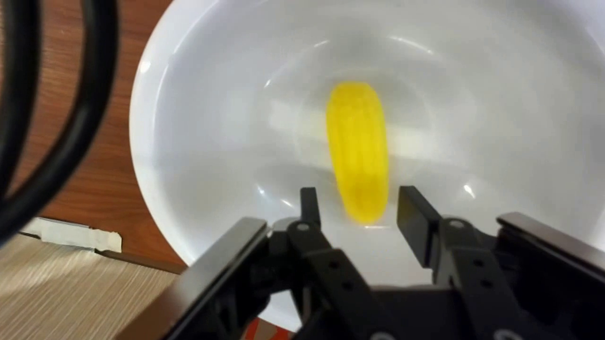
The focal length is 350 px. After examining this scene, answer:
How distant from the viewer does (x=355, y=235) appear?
0.121 meters

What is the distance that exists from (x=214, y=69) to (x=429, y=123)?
0.122 metres

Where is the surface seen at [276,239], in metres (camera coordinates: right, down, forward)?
(-0.009, 0.023, 0.116)

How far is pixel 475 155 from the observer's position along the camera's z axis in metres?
0.198

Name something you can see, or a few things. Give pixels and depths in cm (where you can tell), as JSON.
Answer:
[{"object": "yellow corn cob", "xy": [358, 148], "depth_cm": 18.8}, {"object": "black cable", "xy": [100, 51]}]

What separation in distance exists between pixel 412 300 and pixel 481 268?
0.067 ft

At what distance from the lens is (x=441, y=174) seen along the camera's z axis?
0.212 metres

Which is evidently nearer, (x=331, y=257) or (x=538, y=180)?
(x=331, y=257)

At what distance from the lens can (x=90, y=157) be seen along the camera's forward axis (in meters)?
0.267

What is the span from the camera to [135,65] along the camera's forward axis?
0.218 meters

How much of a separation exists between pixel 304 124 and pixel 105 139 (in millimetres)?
152

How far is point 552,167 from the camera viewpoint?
170mm

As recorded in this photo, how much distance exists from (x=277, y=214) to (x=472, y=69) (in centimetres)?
14.4

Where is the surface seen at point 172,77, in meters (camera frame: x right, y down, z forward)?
(-0.061, -0.043, 0.160)

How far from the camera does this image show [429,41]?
17.1 centimetres

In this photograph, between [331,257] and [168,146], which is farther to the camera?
[168,146]

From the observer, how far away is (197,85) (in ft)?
0.575
